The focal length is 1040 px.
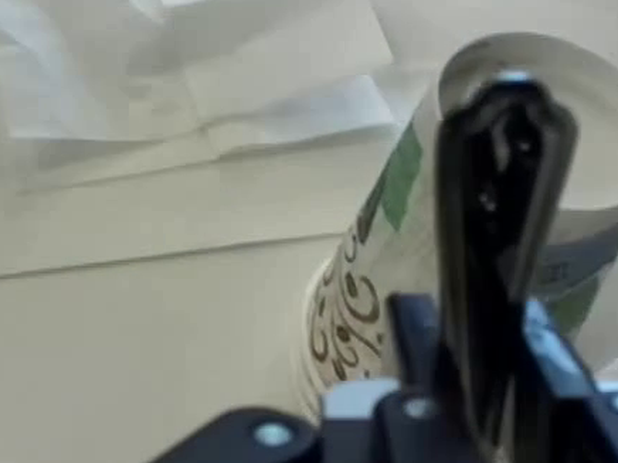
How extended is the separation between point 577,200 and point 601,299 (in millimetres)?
166

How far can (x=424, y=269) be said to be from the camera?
0.273 meters

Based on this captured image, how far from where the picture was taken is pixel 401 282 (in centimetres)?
28.2

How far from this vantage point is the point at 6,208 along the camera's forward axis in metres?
0.373

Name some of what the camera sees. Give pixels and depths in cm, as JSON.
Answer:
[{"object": "spatula handle", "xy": [502, 159], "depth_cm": 13.9}]

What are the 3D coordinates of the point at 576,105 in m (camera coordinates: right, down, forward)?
(0.070, -0.033, 0.277)

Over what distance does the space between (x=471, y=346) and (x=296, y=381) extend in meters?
0.206

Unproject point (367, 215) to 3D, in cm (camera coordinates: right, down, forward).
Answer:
(1.6, -0.4, 29.4)

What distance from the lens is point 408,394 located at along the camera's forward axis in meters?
0.131

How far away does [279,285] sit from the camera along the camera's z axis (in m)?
0.377

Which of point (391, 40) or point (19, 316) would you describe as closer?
point (19, 316)

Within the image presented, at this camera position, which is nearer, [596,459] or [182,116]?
[596,459]

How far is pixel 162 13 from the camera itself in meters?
0.421

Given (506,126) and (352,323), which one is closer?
(506,126)

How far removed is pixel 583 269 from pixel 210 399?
0.456ft

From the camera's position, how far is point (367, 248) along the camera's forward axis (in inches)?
11.52

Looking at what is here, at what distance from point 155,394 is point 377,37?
0.562ft

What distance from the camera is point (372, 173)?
0.414 m
